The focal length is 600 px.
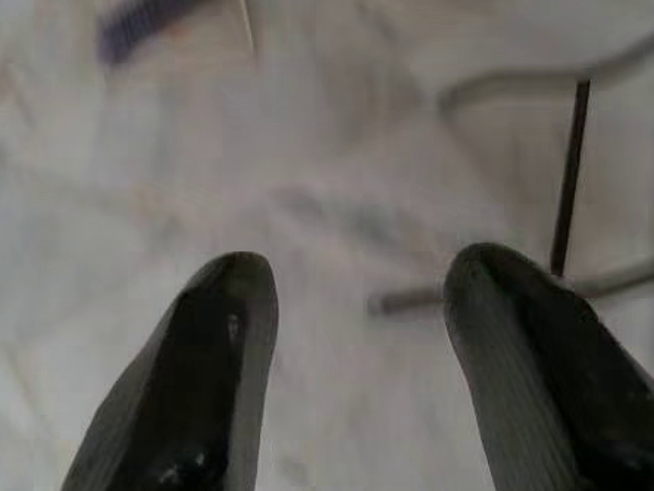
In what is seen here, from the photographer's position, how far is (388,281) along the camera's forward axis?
81.9cm

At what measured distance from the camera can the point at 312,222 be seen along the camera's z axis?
85.9 centimetres

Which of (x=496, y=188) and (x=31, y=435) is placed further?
(x=496, y=188)

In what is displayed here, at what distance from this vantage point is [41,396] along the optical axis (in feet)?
2.490

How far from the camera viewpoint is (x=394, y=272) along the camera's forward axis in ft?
2.708

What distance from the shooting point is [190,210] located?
86.8 cm

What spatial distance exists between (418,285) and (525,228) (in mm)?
182

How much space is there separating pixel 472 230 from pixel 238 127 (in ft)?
1.283

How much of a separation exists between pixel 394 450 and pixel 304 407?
117mm

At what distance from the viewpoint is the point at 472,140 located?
0.935 m

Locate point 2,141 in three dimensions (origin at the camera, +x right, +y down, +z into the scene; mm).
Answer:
(-506, -161, 923)

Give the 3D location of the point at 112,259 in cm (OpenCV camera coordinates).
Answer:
(-30.0, 2.0, 83.7)

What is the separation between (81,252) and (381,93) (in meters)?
0.526

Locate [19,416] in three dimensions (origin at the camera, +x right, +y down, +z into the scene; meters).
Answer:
(-0.381, 0.213, 0.745)

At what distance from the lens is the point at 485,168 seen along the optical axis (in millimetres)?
908

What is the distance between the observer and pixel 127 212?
0.867 m

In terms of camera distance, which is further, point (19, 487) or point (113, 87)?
point (113, 87)

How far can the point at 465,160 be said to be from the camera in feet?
3.000

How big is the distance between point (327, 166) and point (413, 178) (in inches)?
5.15

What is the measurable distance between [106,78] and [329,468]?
2.339ft
